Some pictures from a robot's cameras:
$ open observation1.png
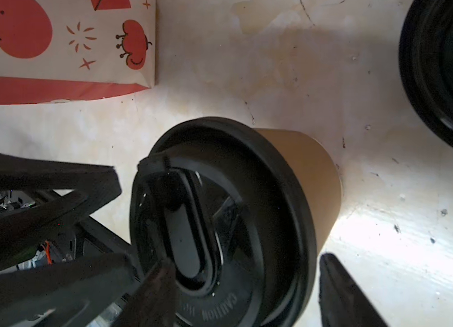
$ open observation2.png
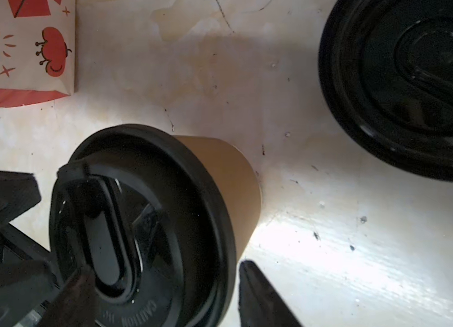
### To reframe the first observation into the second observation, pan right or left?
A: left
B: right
B

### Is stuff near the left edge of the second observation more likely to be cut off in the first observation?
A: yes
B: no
B

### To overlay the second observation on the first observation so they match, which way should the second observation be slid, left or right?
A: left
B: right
B

